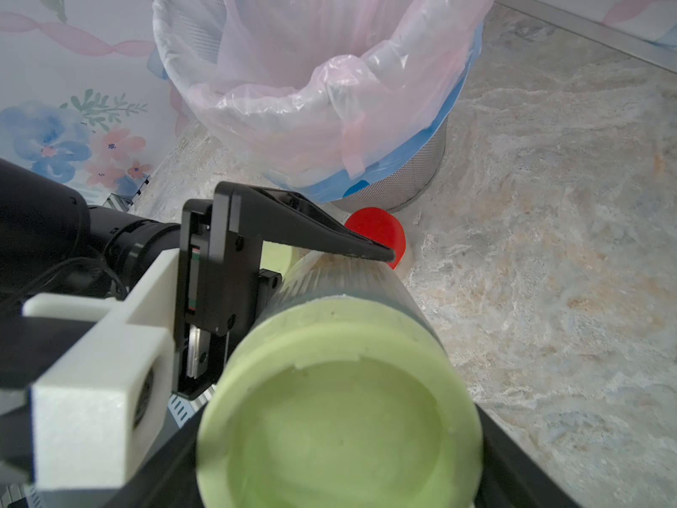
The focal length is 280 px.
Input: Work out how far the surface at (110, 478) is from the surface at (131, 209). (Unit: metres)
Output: ~0.702 metres
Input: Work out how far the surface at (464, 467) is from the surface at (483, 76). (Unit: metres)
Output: ~0.505 metres
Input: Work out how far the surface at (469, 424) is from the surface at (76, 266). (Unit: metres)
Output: ~0.187 metres
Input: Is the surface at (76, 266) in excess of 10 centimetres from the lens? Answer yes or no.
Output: Yes
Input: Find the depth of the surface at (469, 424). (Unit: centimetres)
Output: ~6.4 centimetres
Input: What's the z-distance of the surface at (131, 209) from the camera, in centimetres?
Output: ~63.7 centimetres
